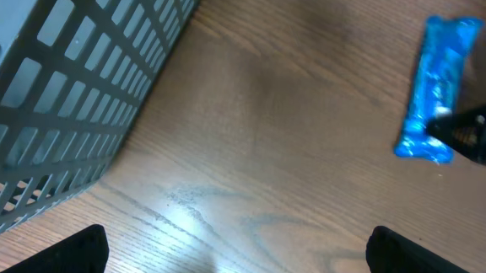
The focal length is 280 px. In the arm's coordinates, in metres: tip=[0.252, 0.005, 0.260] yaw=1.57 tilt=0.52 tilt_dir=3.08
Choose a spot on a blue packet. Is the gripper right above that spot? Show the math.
Blue packet: at (450, 34)
Going straight down, the gripper lands at: (228, 181)
Offset right in the image: about 0.296 m
Offset up in the image: about 0.200 m
Image right, in the arm's axes = (cos(yaw), sin(yaw)) = (cos(1.57), sin(1.57)) = (0.001, 1.000)
Image up, in the arm's axes = (-sin(yaw), cos(yaw)) = (-1.000, 0.001)
Move = offset right * image right + offset up * image up = 0.296 * (0.001, 1.000) + 0.200 * (-1.000, 0.001) = (-0.200, 0.296) m
New position = tip + move = (0.252, 0.005) + (-0.200, 0.296) = (0.052, 0.301) m
Distance to move = sqrt((-0.200)^2 + 0.296^2) = 0.357 m
Lined up (within 0.02 m)? 0.357 >= 0.02, so no
